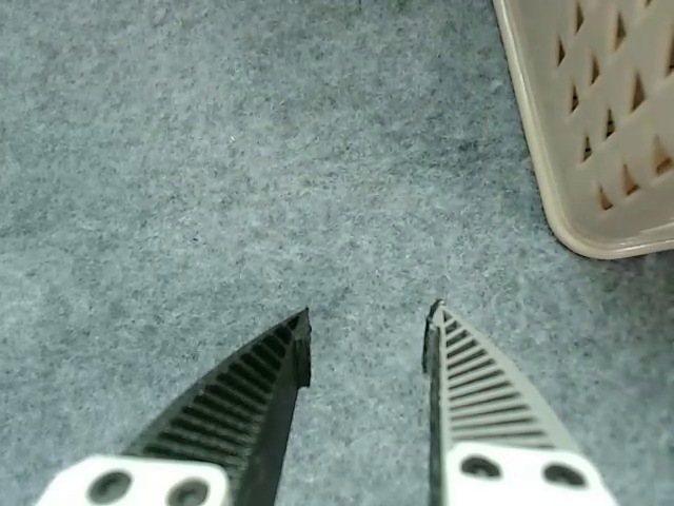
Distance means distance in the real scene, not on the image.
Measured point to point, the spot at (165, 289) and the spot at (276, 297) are 44 mm apart.
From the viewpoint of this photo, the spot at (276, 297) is 177 mm away.
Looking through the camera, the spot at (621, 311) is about 163 mm away.
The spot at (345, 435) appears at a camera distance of 165 mm.
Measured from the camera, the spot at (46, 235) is 194 mm away.
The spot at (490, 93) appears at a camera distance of 183 mm.
